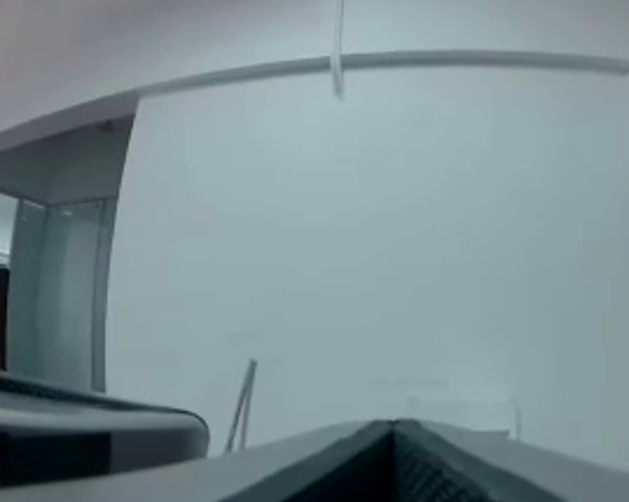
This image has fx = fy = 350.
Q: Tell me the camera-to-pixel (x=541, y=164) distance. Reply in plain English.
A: Roughly 108 cm from the viewpoint.
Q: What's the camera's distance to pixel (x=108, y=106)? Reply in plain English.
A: 176 cm, roughly.
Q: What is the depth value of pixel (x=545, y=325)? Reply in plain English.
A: I'd say 99 cm.
